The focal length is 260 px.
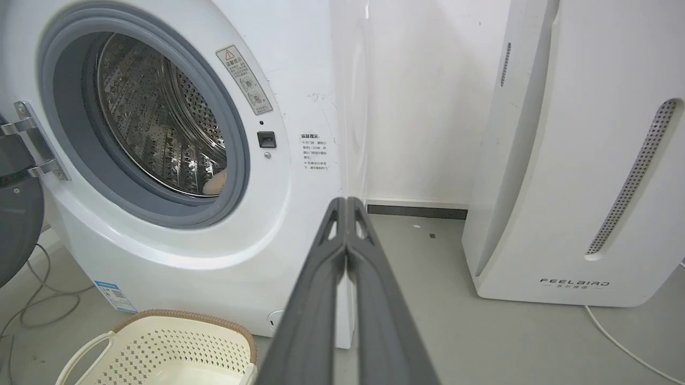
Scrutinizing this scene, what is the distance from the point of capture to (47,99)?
370 mm

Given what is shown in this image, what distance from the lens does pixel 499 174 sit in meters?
0.53

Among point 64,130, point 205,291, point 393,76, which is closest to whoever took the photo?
point 64,130

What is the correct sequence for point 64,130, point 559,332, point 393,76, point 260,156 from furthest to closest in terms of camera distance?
point 393,76, point 559,332, point 64,130, point 260,156

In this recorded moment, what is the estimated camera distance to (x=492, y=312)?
0.62 meters

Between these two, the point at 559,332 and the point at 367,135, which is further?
the point at 367,135

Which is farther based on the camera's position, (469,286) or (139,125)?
(469,286)

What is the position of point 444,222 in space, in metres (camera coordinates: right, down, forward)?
(0.363, 0.113, 0.926)

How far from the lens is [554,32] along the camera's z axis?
0.36 m

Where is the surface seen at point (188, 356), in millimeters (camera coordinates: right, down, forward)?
(-324, 354, 544)

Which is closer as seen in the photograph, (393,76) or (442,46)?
(442,46)

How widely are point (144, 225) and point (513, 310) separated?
2.699ft

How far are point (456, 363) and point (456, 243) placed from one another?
14.66 inches

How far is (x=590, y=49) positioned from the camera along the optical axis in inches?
13.69

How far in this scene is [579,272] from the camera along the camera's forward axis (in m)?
0.54

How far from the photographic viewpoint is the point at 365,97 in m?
0.67

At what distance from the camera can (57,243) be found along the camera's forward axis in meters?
0.94

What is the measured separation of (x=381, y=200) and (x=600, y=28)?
0.71m

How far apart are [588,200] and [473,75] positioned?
414 mm

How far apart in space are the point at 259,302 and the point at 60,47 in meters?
0.49

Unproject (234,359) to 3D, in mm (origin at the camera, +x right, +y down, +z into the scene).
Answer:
(-207, 328, 501)

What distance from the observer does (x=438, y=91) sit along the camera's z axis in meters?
0.73

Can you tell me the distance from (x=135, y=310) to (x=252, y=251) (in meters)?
0.44
